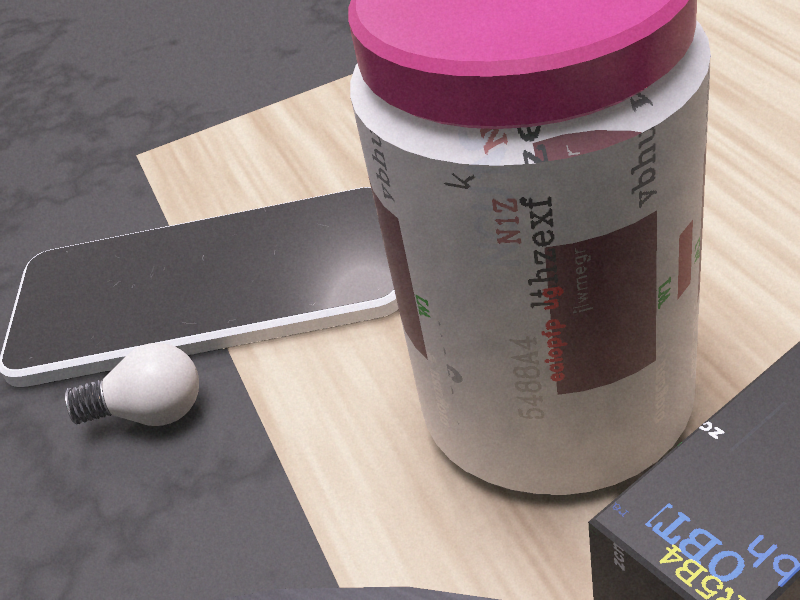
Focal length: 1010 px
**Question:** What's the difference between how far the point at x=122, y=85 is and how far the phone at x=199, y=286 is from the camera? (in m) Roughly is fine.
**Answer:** approximately 0.14 m

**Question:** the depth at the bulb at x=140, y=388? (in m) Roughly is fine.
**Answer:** approximately 0.30 m

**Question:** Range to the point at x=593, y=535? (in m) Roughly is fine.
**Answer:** approximately 0.16 m

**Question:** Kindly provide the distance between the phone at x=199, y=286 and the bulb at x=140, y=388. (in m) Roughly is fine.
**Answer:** approximately 0.06 m

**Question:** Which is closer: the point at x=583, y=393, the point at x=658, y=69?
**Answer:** the point at x=658, y=69

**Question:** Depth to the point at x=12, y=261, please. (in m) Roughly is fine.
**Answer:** approximately 0.40 m

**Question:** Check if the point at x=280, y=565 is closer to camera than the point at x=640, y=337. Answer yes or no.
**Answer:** no

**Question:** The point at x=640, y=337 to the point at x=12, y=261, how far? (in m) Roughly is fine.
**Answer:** approximately 0.27 m

